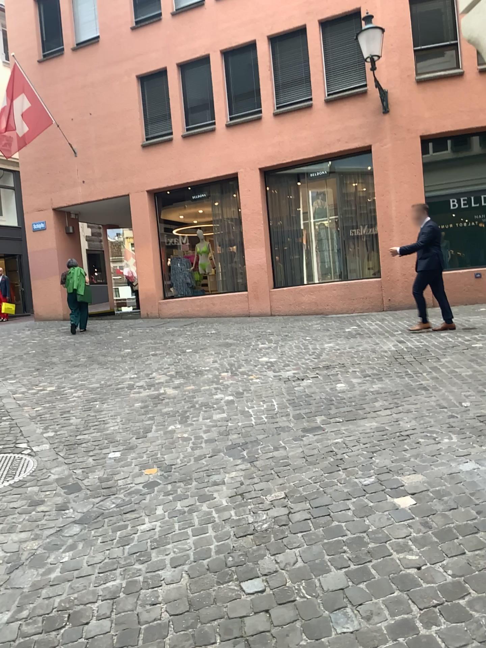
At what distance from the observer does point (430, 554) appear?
2.17m

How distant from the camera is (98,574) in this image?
2.41 meters

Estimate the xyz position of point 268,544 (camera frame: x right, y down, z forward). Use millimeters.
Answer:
(118, 1017, 2414)

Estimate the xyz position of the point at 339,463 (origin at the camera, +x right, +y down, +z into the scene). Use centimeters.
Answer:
(58, 87, 319)

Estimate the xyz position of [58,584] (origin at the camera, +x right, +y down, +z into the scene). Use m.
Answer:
(-0.81, 1.18, 2.38)

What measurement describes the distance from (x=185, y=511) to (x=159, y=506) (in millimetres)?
188

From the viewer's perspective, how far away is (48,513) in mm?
3078

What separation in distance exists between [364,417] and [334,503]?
1.47 metres

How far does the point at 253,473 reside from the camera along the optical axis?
3.25 meters

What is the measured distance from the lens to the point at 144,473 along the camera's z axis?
138 inches

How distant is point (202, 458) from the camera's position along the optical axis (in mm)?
3646

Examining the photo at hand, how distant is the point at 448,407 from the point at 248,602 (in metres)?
2.51

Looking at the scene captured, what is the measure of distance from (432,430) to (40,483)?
2.59 meters

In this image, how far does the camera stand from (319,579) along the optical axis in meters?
2.12

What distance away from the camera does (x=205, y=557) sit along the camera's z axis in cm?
240

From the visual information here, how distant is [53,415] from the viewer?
196 inches
